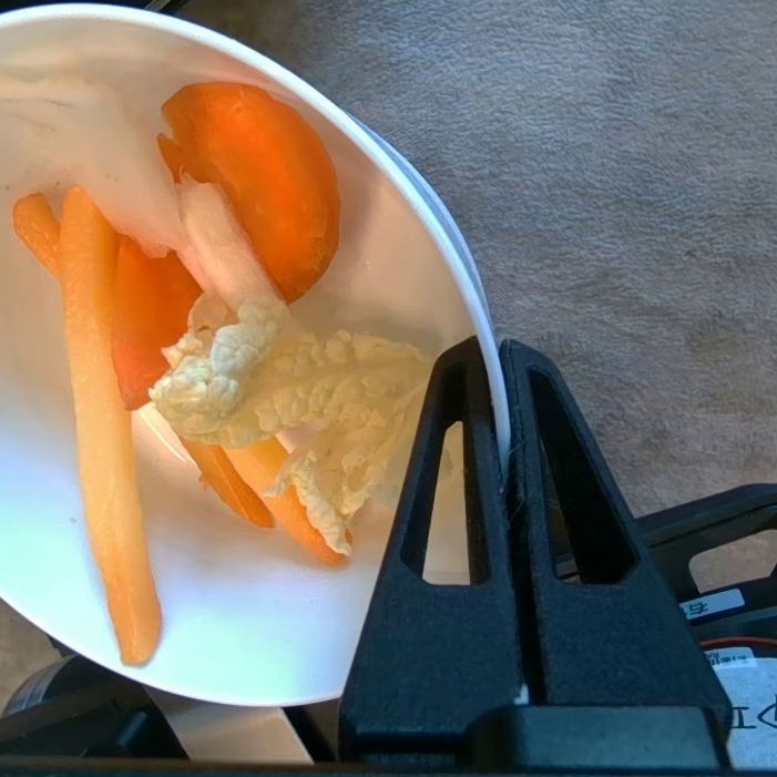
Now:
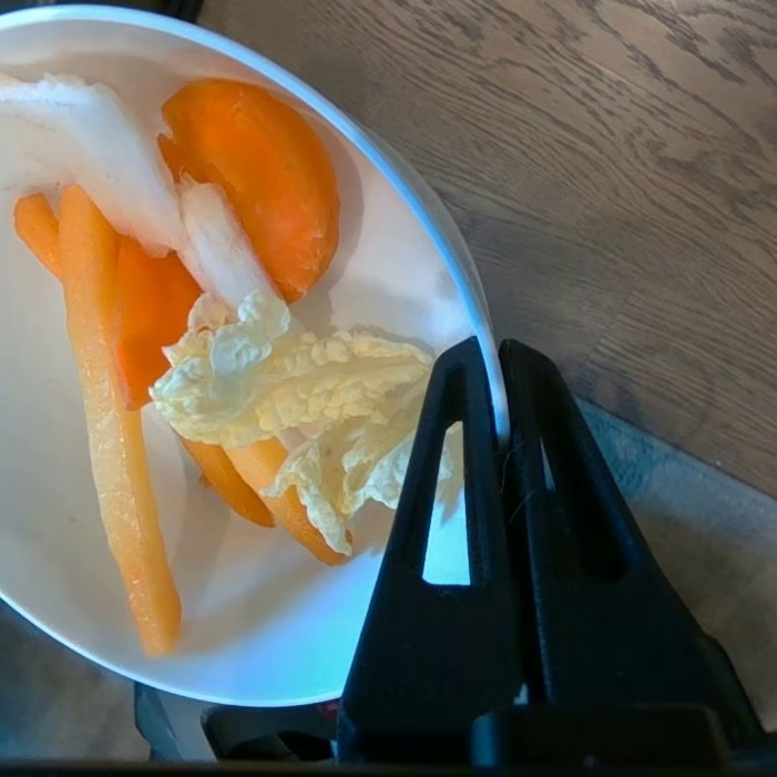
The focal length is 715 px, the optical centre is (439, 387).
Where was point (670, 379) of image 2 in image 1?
[739, 205]
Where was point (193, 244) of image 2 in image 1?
moved
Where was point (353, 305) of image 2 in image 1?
moved
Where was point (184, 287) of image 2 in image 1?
moved
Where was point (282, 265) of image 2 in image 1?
moved
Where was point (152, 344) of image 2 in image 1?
moved
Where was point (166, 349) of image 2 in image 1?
moved
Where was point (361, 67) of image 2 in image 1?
out of view
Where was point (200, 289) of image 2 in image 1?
moved
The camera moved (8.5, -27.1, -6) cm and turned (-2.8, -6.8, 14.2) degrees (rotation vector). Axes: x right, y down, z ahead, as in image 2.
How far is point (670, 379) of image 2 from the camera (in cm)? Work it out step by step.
Same point in image 1: (739, 205)
Lens distortion: small
Corrected for the turn = (739, 205) rotated by (2.8, 6.8, -14.2) degrees = (786, 72)
Parallax in y = 72 − 379 = -307 px
Pixels from centre = 72 − 387 = -315 px
Depth = (focal length × move down − pixels from centre × move ahead) ÷ parallax = (715 × (-27.1) − (-315) × (-6)) ÷ (-307) = (-19376.5 − 1890) ÷ (-307) = -21266.5 ÷ (-307) = 69.3 cm
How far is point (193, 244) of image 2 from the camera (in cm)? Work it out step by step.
Same point in image 1: it moved, so can't triangulate
Estimated depth ≈ 10.5 cm
